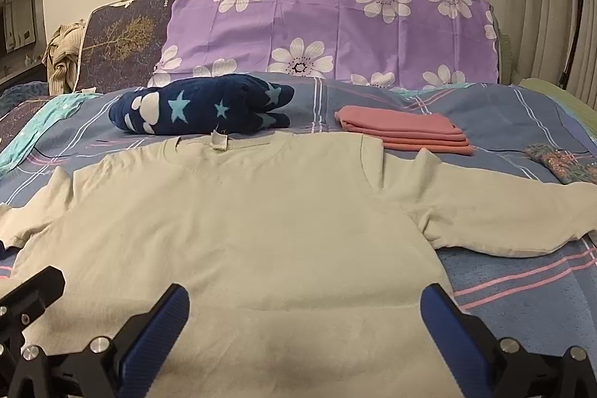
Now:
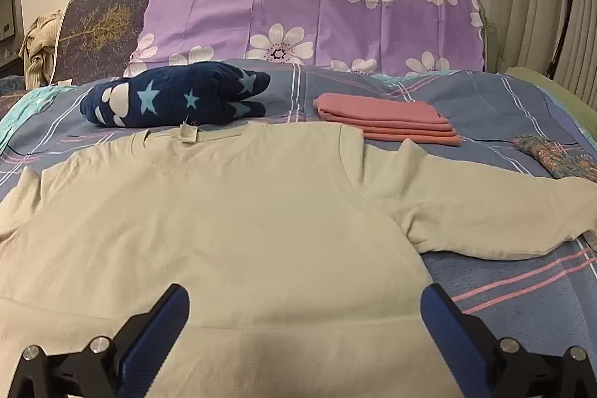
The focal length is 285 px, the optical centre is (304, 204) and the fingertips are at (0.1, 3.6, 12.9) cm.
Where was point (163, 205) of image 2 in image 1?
[197, 205]
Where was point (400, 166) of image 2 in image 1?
[417, 172]
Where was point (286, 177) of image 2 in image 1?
[312, 182]
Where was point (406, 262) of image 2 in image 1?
[422, 257]
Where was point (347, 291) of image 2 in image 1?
[368, 280]
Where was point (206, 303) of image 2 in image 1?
[238, 289]
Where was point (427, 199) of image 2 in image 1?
[441, 201]
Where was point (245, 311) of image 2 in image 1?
[275, 295]
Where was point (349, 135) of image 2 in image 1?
[369, 145]
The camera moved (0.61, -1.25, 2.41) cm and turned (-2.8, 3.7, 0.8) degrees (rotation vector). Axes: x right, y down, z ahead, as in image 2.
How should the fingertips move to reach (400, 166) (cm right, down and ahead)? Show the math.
In image 1: (417, 172)
Lens distortion: small
With the camera's turn undone = (417, 172) rotated by (2.8, -3.7, -0.8) degrees = (396, 157)
Parallax in y = 157 - 166 = -9 px, too small to triangulate
Depth by eye: about 28.1 cm
Right of the camera: about 10.0 cm
Down from the camera: about -3.9 cm
From the fingertips = (right, down, depth) - fingertips = (10.0, -3.9, 28.1) - (0.1, 3.6, 12.9) = (9.9, -7.5, 15.2) cm
If I closed now, would that point be between the fingertips? no
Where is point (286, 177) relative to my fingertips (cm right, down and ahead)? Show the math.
In image 1: (312, 182)
Lens distortion: small
With the camera's turn undone = (312, 182) rotated by (2.8, -3.7, -0.8) degrees = (293, 168)
Parallax in y = 168 - 177 = -9 px, too small to triangulate
Depth by eye: about 28.0 cm
Right of the camera = (x - centre x) * depth / focal length = (286 - 304) * 28.0 / 285 = -1.8 cm
Down from the camera = (y - centre y) * depth / focal length = (177 - 204) * 28.0 / 285 = -2.7 cm
From the fingertips = (right, down, depth) - fingertips = (-1.8, -2.7, 28.0) - (0.1, 3.6, 12.9) = (-1.9, -6.3, 15.1) cm
If I closed now, would that point be between the fingertips? no
